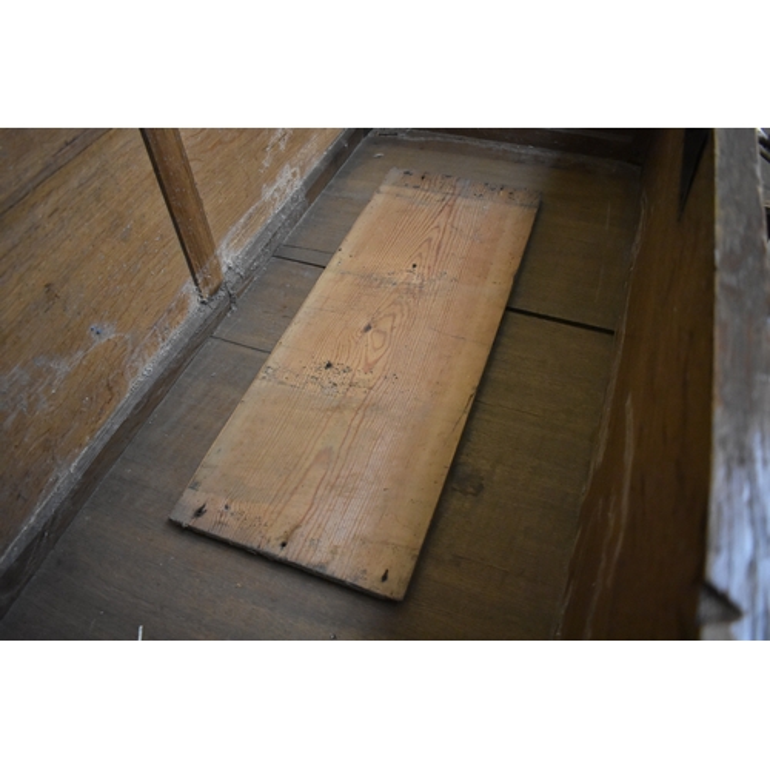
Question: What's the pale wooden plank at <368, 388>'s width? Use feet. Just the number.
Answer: 1.0

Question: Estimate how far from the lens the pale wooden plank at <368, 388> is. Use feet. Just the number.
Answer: 5.0

